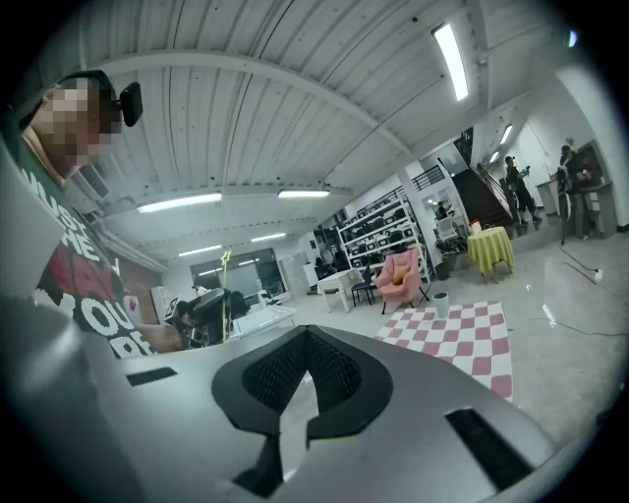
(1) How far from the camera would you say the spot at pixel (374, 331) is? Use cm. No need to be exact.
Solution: I'd estimate 184cm.
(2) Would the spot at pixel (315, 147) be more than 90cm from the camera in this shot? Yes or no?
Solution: Yes
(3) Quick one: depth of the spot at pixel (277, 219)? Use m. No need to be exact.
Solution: That's 4.58m.
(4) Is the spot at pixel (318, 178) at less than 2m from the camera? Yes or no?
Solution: No
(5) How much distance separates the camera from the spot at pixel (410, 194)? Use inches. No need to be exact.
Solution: The camera is 117in from the spot at pixel (410, 194).
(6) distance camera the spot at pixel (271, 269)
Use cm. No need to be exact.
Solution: I'd estimate 555cm.
